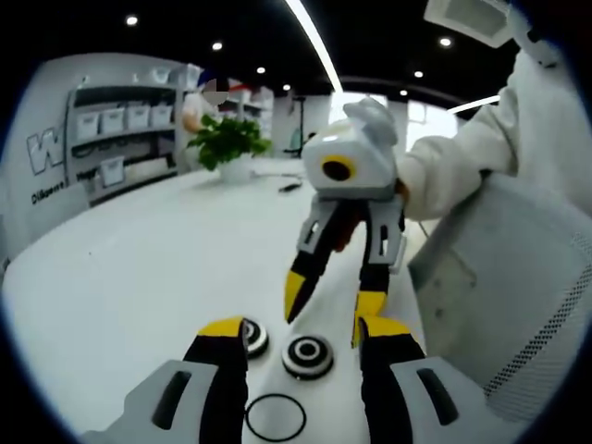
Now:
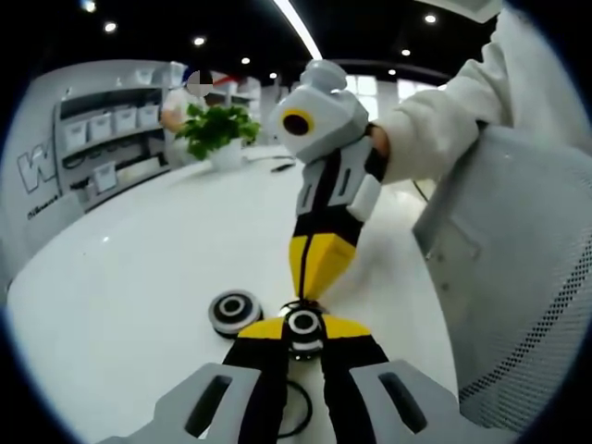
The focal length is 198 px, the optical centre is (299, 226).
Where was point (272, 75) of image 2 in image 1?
[285, 87]
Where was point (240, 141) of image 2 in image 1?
[249, 155]
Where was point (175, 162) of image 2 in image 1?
[183, 165]
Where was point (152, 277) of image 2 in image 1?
[161, 289]
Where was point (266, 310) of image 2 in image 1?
[272, 336]
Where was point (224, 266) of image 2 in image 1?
[232, 288]
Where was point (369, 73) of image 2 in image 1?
[381, 92]
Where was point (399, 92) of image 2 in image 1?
[409, 113]
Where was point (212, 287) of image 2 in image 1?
[221, 307]
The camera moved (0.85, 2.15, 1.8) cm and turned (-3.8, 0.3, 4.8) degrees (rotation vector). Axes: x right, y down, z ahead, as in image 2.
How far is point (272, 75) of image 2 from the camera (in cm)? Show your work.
In image 1: (285, 87)
Lens distortion: too large to triangulate
Estimated depth: about 385.9 cm
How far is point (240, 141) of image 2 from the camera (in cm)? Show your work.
In image 1: (249, 155)
Lens distortion: too large to triangulate
Estimated depth: about 74.1 cm
